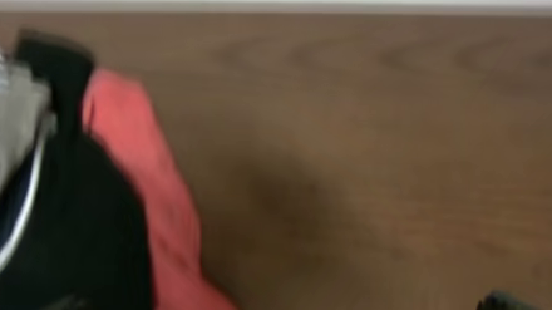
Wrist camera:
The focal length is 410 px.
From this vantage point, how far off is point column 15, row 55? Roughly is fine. 42cm.
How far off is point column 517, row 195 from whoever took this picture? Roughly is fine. 39cm.
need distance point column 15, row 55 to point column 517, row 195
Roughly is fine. 52cm.
